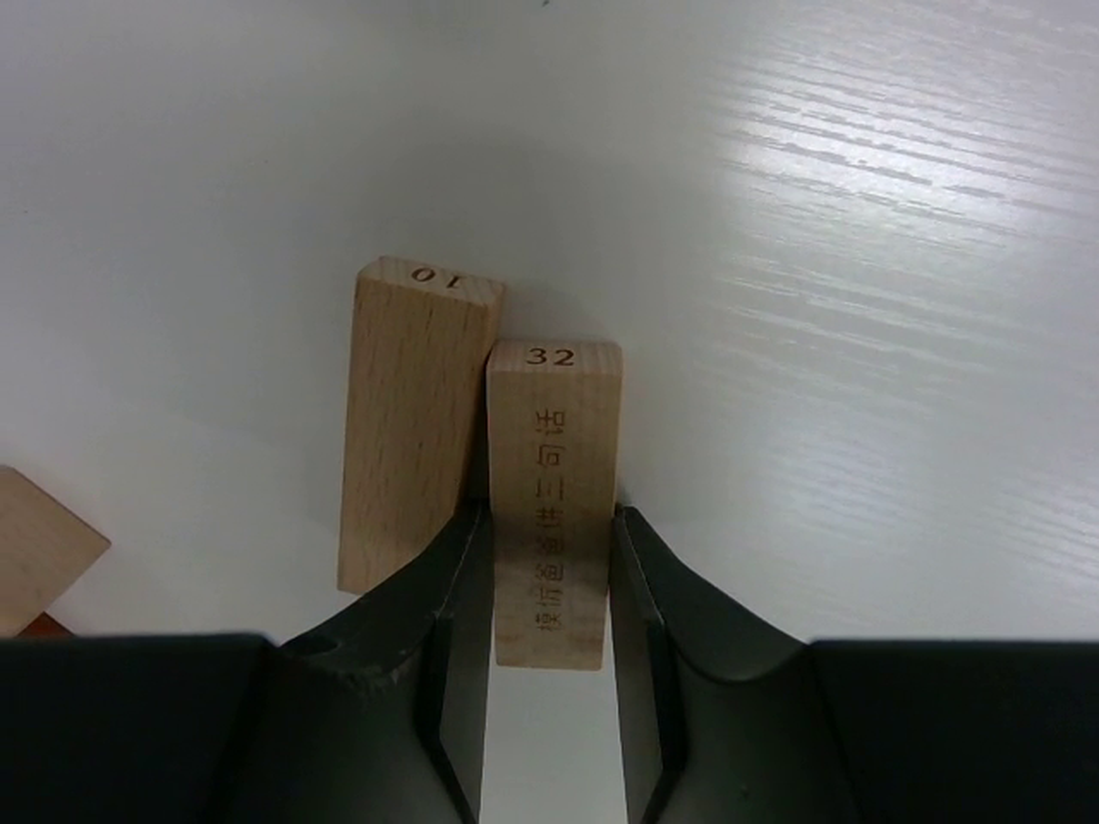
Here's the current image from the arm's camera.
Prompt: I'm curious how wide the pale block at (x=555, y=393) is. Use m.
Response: 0.023 m

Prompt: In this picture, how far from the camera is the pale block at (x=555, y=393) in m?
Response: 0.118 m

